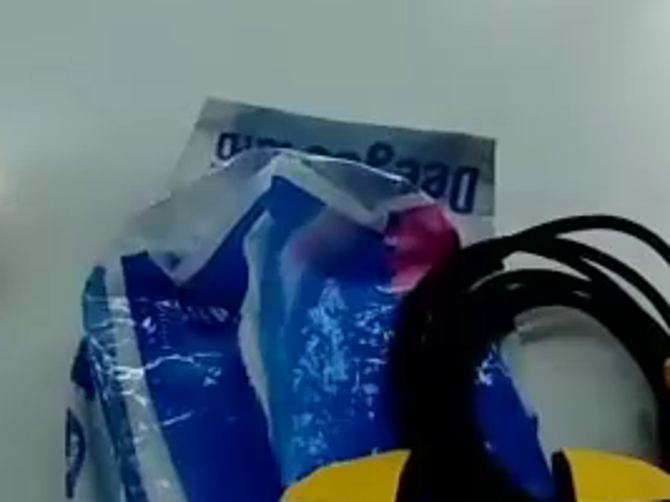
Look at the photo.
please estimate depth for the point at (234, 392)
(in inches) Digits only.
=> 4.8
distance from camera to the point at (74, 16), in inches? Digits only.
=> 9.3
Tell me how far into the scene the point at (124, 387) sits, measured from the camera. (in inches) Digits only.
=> 4.9
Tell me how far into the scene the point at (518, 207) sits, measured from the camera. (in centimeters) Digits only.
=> 18.8
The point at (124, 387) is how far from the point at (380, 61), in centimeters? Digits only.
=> 17.0
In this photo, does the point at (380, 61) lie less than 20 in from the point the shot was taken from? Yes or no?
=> yes
